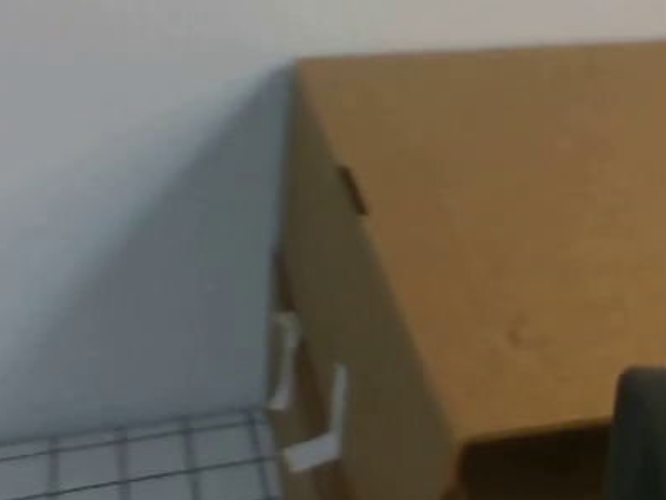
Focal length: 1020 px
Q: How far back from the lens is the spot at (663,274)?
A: about 45.3 centimeters
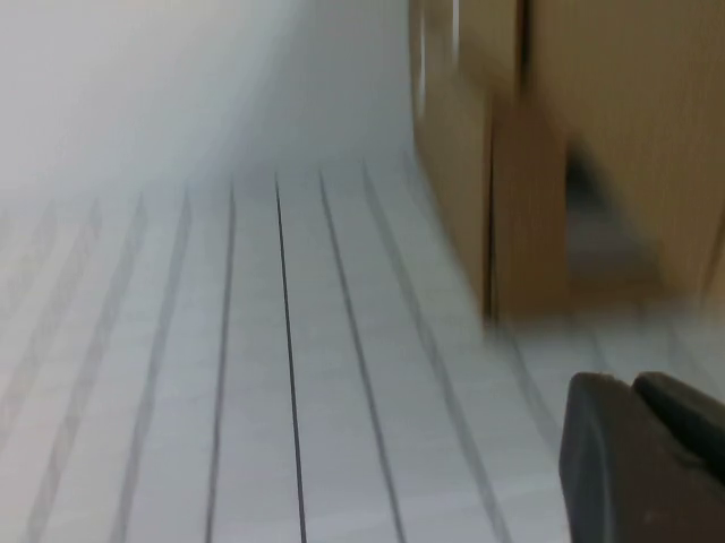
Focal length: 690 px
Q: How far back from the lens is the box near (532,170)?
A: about 40.2 centimeters
